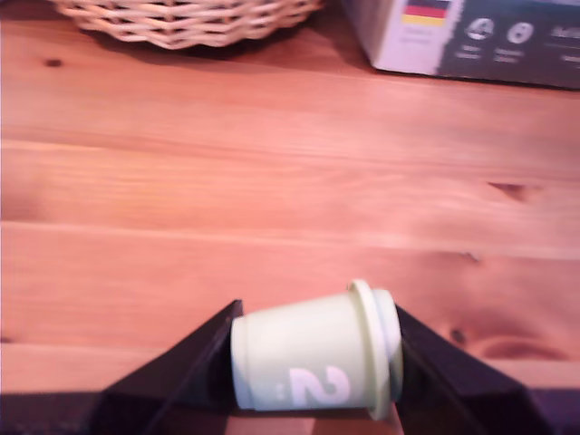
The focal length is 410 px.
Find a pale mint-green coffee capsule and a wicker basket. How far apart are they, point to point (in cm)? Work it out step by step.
Pale mint-green coffee capsule: pixel (313, 354), depth ≈ 10.2 cm
Wicker basket: pixel (181, 18), depth ≈ 22.5 cm
Offset in the image plane ≈ 15.6 cm
Depth offset = 22.5 − 10.2 = 12.3 cm
Straight-line distance = √(offset in the image plane² + depth offset²) = √(15.6² + 12.3²) = 19.9 cm
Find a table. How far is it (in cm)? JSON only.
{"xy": [272, 181], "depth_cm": 18.8}
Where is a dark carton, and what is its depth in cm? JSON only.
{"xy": [480, 41], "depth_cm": 25.4}
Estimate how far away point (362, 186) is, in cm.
19.3
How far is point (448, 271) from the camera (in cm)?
16.5
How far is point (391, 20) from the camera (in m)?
0.242
